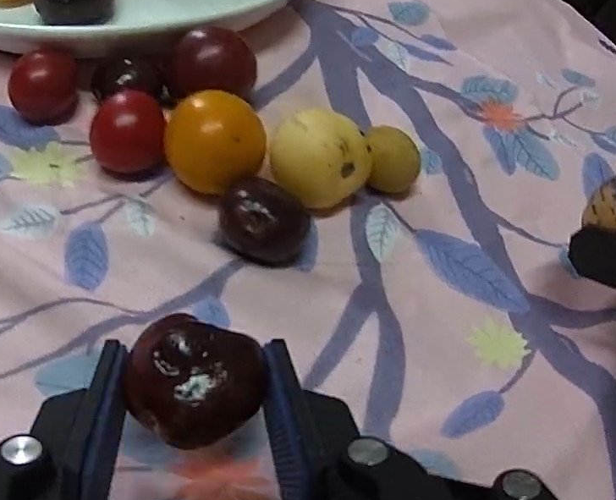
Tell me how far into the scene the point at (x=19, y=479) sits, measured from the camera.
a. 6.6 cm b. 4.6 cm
a
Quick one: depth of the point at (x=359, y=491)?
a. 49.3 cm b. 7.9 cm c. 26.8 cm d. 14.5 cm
b
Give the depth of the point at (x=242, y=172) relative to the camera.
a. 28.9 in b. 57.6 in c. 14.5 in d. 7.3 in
d
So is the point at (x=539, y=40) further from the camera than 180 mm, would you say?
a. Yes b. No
a
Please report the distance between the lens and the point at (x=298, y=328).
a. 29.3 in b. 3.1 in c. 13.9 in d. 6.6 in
d
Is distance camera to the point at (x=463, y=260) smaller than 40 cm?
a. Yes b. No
a
